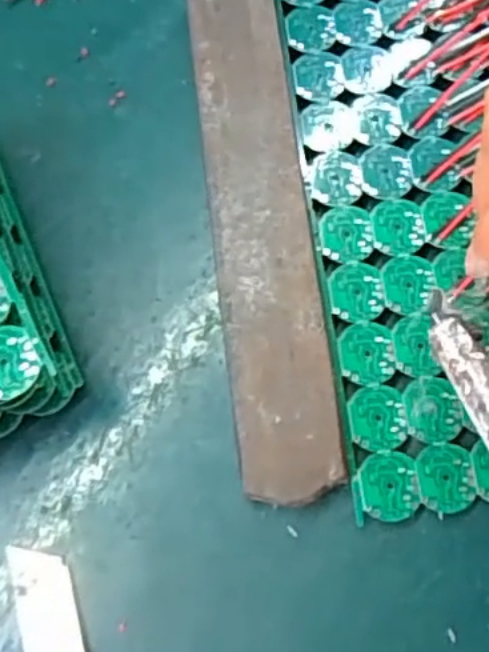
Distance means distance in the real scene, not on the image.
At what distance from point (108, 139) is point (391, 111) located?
0.11 m

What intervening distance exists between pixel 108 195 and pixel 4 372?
3.57 inches

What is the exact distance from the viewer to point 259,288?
10.50 inches

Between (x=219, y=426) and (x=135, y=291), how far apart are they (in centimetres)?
5.8

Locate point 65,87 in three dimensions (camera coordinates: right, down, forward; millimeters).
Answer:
(-71, -96, 313)

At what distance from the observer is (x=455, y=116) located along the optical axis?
282 millimetres

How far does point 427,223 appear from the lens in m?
0.27

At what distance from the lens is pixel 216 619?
0.26 meters

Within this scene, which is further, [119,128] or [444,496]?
[119,128]

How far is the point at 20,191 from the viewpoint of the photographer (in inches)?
11.97

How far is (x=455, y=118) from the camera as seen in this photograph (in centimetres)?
28.2

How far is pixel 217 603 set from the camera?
258 millimetres

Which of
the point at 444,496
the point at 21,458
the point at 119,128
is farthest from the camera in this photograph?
the point at 119,128

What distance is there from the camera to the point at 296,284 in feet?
0.87

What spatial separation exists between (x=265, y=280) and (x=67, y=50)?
13.5cm

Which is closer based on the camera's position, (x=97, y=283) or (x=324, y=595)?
(x=324, y=595)

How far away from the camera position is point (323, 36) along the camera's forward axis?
299mm

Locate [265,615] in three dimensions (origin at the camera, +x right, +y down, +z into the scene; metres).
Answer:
(0.007, 0.091, 0.256)

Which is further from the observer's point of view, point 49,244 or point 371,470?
point 49,244

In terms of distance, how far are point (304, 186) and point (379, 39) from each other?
0.07 meters

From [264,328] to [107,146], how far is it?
0.10 meters

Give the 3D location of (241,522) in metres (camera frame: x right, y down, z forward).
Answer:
(0.000, 0.064, 0.263)

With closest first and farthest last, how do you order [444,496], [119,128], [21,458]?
[444,496], [21,458], [119,128]
